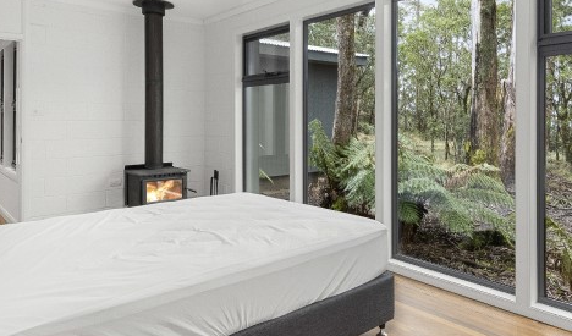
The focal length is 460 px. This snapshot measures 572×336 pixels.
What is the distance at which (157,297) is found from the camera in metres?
1.72

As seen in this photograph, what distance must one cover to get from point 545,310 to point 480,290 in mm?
430

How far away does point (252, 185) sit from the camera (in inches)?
224

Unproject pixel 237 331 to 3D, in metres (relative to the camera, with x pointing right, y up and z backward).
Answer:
(-0.19, -0.67, -1.97)

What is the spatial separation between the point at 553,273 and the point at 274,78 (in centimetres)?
331

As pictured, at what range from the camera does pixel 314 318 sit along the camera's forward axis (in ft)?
7.26

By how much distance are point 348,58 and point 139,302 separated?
3.22 metres

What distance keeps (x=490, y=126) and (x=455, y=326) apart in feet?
4.67

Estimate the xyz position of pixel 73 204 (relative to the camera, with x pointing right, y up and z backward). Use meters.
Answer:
(-2.37, -0.40, -5.39)

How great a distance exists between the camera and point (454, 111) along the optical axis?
344 cm

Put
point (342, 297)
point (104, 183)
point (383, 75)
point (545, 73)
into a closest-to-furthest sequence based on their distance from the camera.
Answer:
point (342, 297) < point (545, 73) < point (383, 75) < point (104, 183)

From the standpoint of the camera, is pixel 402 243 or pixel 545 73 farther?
pixel 402 243

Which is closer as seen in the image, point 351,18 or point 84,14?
point 351,18

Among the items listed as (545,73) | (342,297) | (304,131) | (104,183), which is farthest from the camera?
(104,183)

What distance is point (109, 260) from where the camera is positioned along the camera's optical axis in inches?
80.0

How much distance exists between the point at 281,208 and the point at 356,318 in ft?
2.89

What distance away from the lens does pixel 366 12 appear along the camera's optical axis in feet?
13.2

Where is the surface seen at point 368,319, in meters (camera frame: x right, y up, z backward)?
(0.45, -0.80, -2.48)

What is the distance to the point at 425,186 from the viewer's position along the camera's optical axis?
12.1ft

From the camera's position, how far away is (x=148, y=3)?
514 cm

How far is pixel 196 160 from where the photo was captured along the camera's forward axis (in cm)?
620

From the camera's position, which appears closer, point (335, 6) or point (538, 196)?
point (538, 196)

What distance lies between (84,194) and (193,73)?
1983mm
